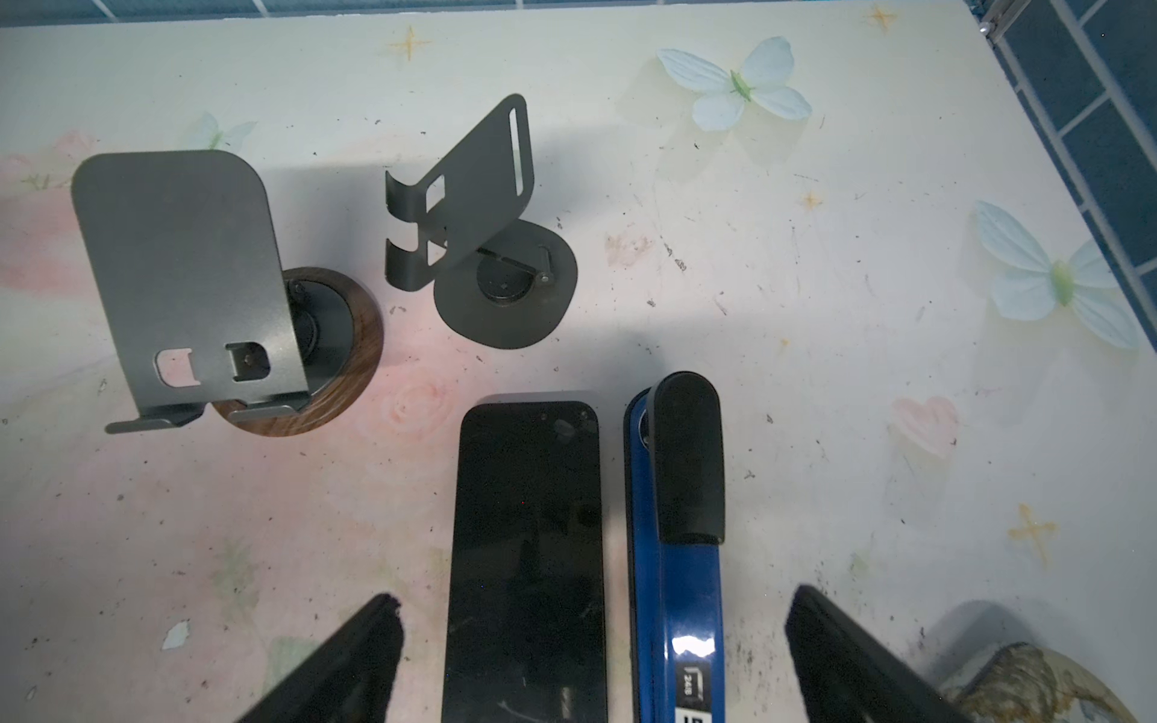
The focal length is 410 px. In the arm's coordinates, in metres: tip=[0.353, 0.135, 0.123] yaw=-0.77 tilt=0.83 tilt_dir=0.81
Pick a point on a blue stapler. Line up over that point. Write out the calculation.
Blue stapler: pixel (672, 425)
Where the gripper would land: (586, 577)
Error right in the image ≈ 0.035 m
Error up in the image ≈ 0.056 m
Image right, in the arm's axes = (cos(yaw), sin(yaw)) = (cos(-0.77), sin(-0.77)) = (0.718, -0.696)
Image up, in the arm's axes = (-sin(yaw), cos(yaw)) = (0.696, 0.718)
Move = error right · image right + error up · image up = 0.035 · (0.718, -0.696) + 0.056 · (0.696, 0.718) = (0.064, 0.016) m
New position = tip + move = (0.353, 0.135) + (0.064, 0.016) = (0.417, 0.151) m
Length of the move = √(0.064² + 0.016²) = 0.066 m
Lined up before the move (within 0.02 m)? 0.066 ≥ 0.02, so no
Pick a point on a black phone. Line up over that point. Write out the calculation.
Black phone: pixel (524, 621)
Where the gripper would land: (586, 577)
Error right in the image ≈ -0.029 m
Error up in the image ≈ -0.017 m
Image right, in the arm's axes = (cos(yaw), sin(yaw)) = (cos(-0.77), sin(-0.77)) = (0.718, -0.696)
Image up, in the arm's axes = (-sin(yaw), cos(yaw)) = (0.696, 0.718)
Move = error right · image right + error up · image up = -0.029 · (0.718, -0.696) + (-0.017) · (0.696, 0.718) = (-0.033, 0.008) m
New position = tip + move = (0.353, 0.135) + (-0.033, 0.008) = (0.320, 0.143) m
Length of the move = √((-0.033)² + 0.008²) = 0.034 m
Lined up before the move (within 0.02 m)? 0.034 ≥ 0.02, so no
